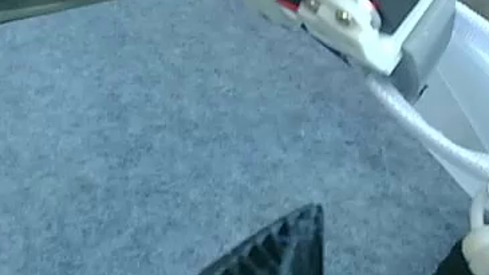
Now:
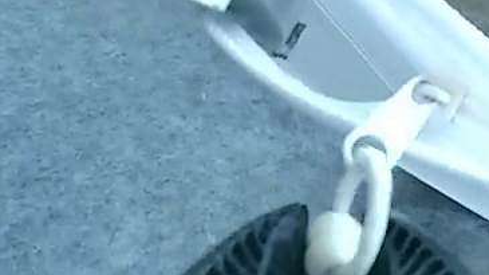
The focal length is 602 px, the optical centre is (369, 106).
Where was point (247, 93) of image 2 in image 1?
[340, 134]
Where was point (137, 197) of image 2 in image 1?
[243, 216]
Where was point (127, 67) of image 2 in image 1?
[237, 102]
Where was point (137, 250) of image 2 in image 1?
hidden
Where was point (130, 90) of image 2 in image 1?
[239, 122]
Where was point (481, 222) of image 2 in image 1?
out of view
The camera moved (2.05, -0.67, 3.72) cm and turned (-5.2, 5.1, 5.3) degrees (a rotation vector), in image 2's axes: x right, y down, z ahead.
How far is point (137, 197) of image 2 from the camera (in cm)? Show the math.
Same point in image 1: (243, 216)
Lens distortion: small
Without the rotation = (243, 216) rotated by (5.2, -5.1, -5.3) degrees = (196, 176)
Shift in x = 196 - 137 = 59 px
Pixels from centre = 196 - 369 = -173 px
Depth = (focal length × move right - pixels from centre × move ahead) / shift = (602 × 2.05 - (-173) × 3.72) / 59 = (1234.1 - (-643.56)) / 59 = 1877.66 / 59 = 31.8 cm
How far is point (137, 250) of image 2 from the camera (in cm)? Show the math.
Same point in image 1: hidden, so can't triangulate
Depth ≈ 29.2 cm
